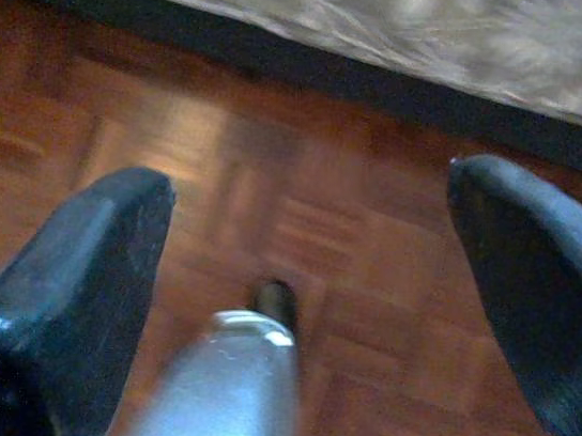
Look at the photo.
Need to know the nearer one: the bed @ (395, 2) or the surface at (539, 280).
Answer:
The closer one is the surface at (539, 280).
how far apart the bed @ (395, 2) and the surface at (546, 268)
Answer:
Straight line: 0.345 m.
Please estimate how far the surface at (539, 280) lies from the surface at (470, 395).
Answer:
approx 0.698 m
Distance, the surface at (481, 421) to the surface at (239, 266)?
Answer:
Approximately 0.452 m.
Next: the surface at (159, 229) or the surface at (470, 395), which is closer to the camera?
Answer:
The surface at (159, 229) is nearer.
